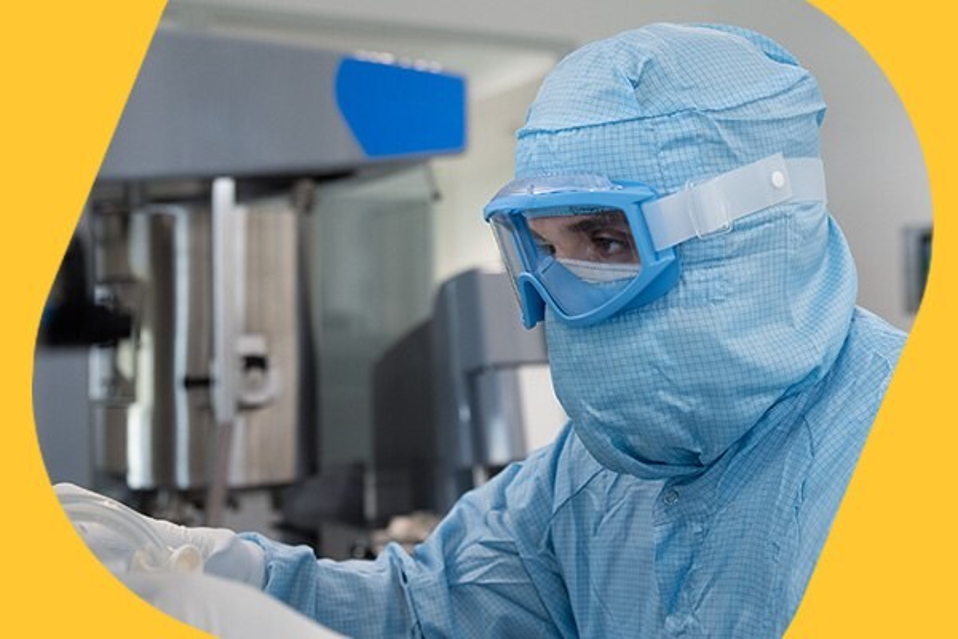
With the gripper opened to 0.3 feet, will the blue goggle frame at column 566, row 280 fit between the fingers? no
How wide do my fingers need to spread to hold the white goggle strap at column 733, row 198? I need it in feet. 0.1 feet
